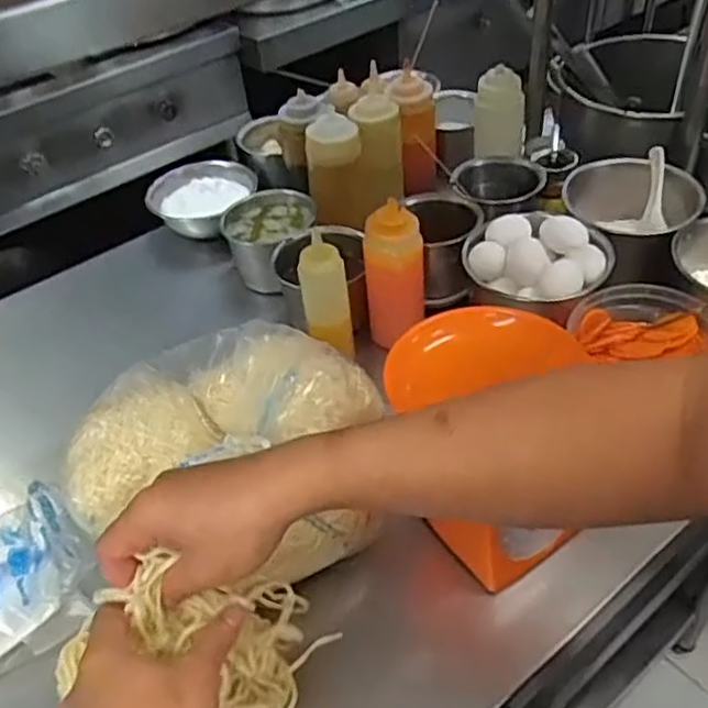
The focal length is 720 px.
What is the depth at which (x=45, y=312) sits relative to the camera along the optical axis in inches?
40.16

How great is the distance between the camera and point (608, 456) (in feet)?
1.253

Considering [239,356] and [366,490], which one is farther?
[239,356]

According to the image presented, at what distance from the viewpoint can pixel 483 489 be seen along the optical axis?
40.5 cm

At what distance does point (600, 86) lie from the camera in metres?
1.116

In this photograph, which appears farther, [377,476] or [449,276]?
[449,276]

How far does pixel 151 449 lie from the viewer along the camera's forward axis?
651 millimetres

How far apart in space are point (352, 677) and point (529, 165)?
677mm

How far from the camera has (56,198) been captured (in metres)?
1.826

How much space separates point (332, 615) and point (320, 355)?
9.19 inches

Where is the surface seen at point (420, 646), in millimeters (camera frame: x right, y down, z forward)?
(56, 248, 608)

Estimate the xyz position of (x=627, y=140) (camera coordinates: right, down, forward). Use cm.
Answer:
(39.2, -30.7, 102.9)

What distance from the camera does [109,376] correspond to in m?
1.091

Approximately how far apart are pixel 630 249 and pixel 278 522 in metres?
0.543

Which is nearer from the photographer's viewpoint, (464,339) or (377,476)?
(377,476)

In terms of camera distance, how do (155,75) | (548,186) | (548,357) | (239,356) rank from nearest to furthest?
1. (548,357)
2. (239,356)
3. (548,186)
4. (155,75)

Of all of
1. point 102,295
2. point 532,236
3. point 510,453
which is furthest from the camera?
point 102,295

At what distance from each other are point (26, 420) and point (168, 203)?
0.389 metres

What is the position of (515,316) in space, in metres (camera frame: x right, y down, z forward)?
(0.134, -0.032, 0.597)

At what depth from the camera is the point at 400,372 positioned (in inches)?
21.80

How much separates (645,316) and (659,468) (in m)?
0.403

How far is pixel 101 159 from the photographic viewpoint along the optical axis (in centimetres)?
182.9

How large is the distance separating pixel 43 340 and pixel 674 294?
2.743 ft
